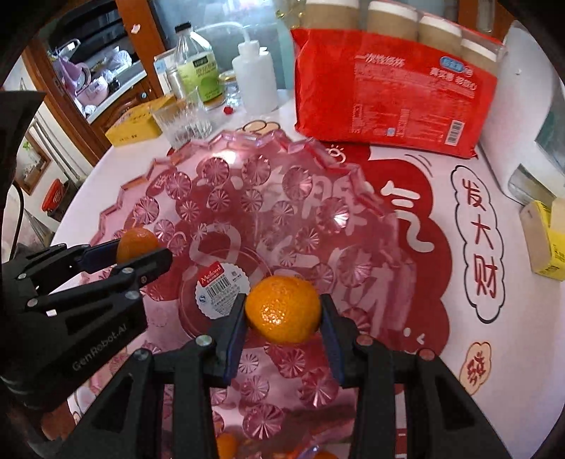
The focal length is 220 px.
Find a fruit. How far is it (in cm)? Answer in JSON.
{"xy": [283, 308], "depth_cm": 9.7}
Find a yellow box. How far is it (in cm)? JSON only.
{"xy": [136, 125], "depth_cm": 30.7}
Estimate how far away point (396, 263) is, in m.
0.113
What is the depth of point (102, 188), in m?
0.301
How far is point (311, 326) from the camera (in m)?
0.098
